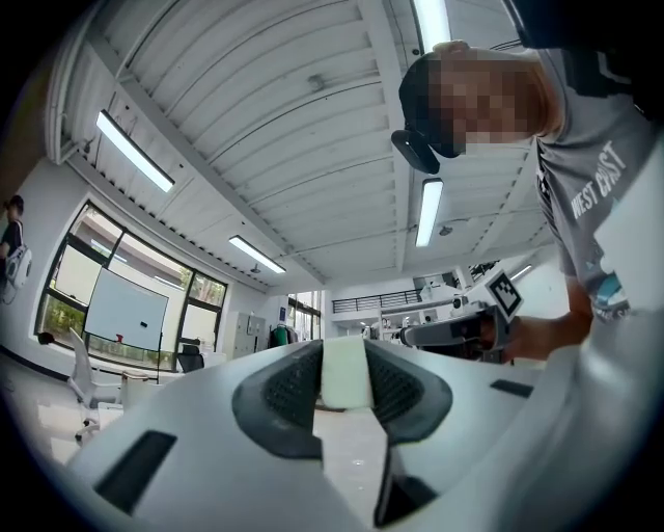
The distance from the camera to point (194, 206) comes out to 1.77 m.
Point (294, 153) is at a depth of 1.36 m.
The camera is separated from point (475, 219) by 2.06 m.
